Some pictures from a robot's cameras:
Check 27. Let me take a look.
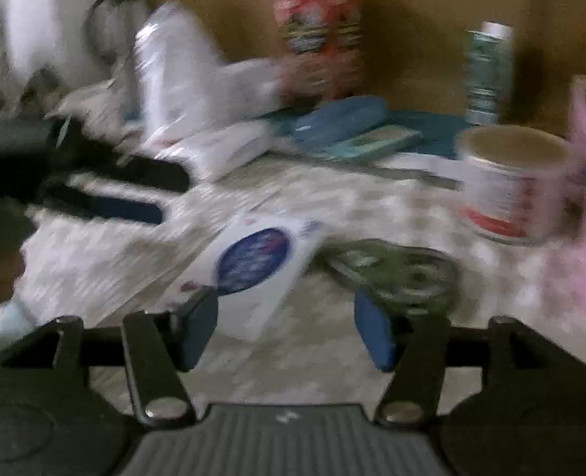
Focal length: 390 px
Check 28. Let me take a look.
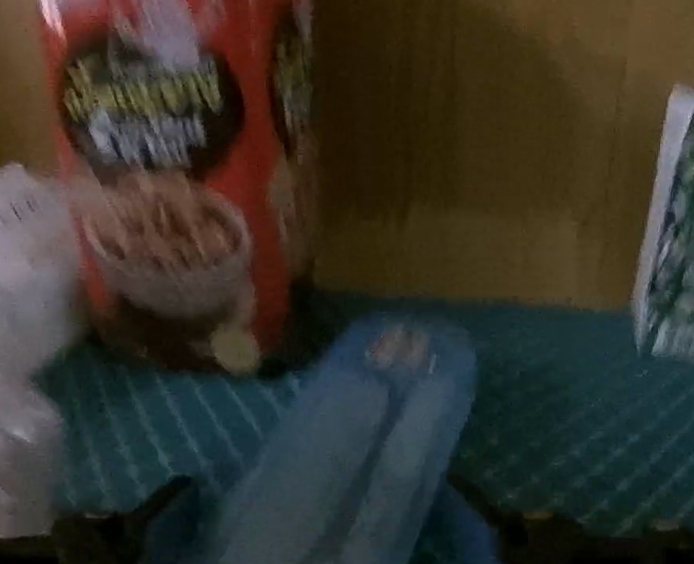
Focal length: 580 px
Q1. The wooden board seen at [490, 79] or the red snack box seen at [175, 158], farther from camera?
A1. The wooden board.

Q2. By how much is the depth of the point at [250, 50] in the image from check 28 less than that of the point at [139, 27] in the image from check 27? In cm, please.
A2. 40.3 centimeters.

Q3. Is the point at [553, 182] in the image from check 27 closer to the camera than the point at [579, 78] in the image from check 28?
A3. Yes.

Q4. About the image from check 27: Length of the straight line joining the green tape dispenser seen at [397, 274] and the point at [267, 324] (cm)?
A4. 6.9 centimeters.

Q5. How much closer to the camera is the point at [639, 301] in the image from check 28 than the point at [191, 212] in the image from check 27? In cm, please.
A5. 4.9 centimeters.

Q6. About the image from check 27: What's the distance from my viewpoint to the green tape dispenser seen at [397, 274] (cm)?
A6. 19.5 centimeters.

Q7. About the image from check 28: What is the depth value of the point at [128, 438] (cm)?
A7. 19.2 centimeters.

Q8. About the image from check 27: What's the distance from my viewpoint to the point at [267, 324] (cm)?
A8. 19.1 centimeters.

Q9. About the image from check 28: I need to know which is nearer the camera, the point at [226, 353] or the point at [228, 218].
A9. The point at [228, 218].

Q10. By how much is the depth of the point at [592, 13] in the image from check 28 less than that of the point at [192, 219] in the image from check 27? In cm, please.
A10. 7.0 centimeters.

